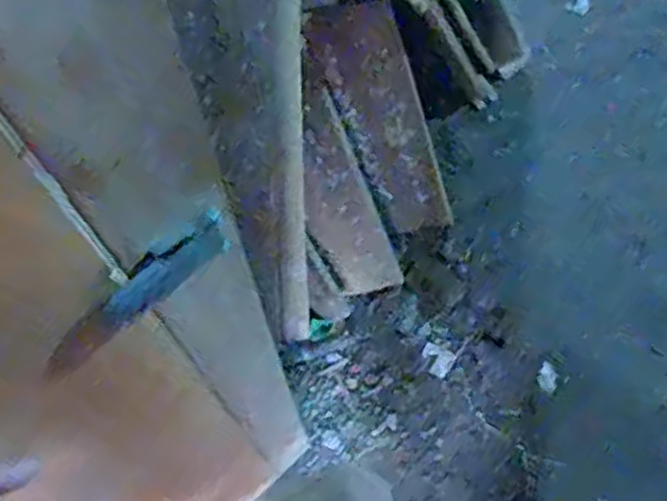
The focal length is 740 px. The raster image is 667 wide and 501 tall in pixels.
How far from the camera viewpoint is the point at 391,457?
1.37m

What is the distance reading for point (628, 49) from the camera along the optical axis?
63.34 inches

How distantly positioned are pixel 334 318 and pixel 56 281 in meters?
1.04

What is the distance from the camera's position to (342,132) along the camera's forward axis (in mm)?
1309

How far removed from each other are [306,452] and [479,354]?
0.37 m

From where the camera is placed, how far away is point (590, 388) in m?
1.28

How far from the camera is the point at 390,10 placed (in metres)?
1.18

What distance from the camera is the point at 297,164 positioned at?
1.26m

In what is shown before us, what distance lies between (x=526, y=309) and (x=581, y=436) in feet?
0.82

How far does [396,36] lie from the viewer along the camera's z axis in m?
1.22

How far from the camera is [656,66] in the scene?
1.58 metres

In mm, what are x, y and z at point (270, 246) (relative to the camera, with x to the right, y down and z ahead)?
(-106, -7, 1314)

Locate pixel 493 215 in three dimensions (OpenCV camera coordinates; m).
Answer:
(0.321, -0.070, 1.459)

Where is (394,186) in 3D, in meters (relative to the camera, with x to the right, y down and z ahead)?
(0.118, -0.118, 1.385)

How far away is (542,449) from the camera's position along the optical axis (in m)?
1.29

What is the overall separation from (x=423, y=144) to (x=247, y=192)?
1.104ft
